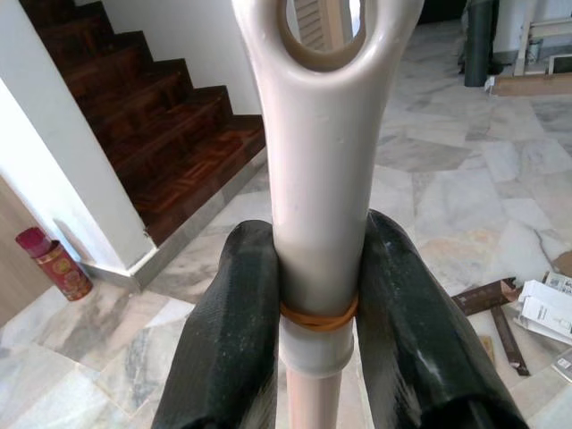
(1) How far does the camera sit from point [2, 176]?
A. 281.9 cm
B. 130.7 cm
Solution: B
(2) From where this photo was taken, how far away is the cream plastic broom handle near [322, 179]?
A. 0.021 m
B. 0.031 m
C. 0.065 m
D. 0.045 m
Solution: C
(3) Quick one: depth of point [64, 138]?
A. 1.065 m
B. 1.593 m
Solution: A
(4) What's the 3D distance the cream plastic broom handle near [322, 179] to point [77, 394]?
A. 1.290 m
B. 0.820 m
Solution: A
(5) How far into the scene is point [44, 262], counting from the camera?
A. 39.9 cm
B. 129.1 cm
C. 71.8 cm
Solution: B
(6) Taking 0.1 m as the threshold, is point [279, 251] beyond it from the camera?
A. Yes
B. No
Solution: B
